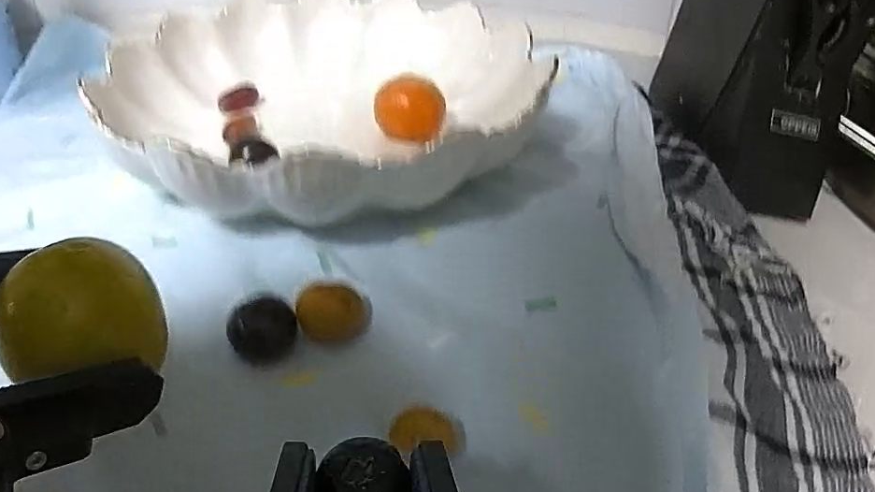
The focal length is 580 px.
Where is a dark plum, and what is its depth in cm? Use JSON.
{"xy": [261, 328], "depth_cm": 21.9}
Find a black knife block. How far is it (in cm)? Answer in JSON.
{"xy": [769, 69], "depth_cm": 25.5}
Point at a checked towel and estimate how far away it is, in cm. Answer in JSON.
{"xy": [792, 407], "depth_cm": 20.0}
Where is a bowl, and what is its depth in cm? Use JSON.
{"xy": [427, 183], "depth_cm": 24.9}
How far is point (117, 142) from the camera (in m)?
0.24
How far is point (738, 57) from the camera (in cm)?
26.7
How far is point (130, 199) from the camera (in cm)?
31.3
